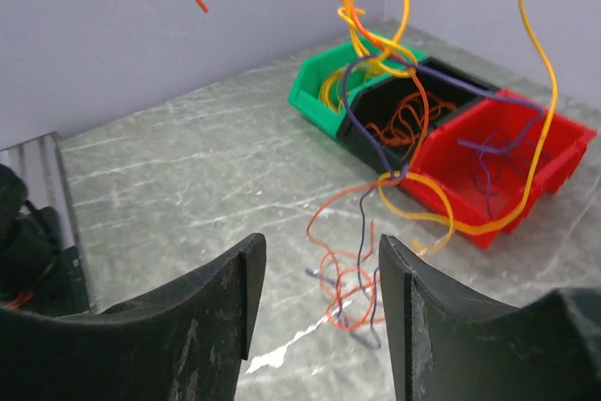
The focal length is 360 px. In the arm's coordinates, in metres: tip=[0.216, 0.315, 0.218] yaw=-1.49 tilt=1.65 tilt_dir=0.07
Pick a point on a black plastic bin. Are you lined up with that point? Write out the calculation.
Black plastic bin: at (374, 106)
Spot straight below the gripper: (340, 399)
Gap right in the picture: about 0.052 m
Gap up in the picture: about 0.342 m
Picture right, in the arm's axes = (cos(yaw), sin(yaw)) = (cos(-1.49), sin(-1.49)) = (0.081, -0.997)
Picture up, in the arm's axes = (-sin(yaw), cos(yaw)) = (0.997, 0.081)
Move = gap right * picture right + gap up * picture up = 0.052 * (0.081, -0.997) + 0.342 * (0.997, 0.081) = (0.345, -0.024) m
Goal = tip + move = (0.216, 0.315) + (0.345, -0.024) = (0.561, 0.291) m
Distance to move = sqrt(0.345^2 + (-0.024)^2) = 0.346 m
Lined up (within 0.02 m)? 0.346 >= 0.02, so no
